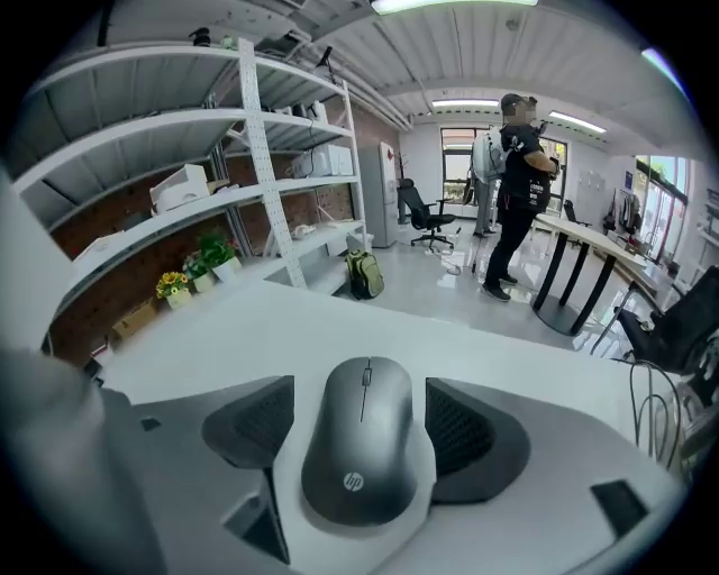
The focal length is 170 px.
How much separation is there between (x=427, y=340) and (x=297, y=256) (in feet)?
3.356

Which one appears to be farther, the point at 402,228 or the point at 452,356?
the point at 402,228

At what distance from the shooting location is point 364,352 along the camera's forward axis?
15.4 cm

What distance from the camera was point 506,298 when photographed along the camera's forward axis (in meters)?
1.203

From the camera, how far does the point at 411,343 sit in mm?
154

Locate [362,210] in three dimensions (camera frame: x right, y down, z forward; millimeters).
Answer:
(41, -819, 1563)

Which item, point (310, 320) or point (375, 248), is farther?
point (375, 248)

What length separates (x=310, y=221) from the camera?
5.978ft

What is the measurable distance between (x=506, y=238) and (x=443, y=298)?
2.370 ft

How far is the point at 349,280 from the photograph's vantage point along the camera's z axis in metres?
1.601

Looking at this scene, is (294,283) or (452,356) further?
(294,283)

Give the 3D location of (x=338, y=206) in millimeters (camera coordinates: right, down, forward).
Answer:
(-268, -1218, 2186)

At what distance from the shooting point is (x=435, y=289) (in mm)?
1523

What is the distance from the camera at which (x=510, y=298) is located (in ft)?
3.928

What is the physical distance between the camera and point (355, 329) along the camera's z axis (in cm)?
18.1

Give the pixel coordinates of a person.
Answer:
(516, 190)

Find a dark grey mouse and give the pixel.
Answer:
(365, 449)

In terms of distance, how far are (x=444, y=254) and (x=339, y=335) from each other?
2.354m

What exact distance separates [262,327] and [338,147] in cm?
149.4
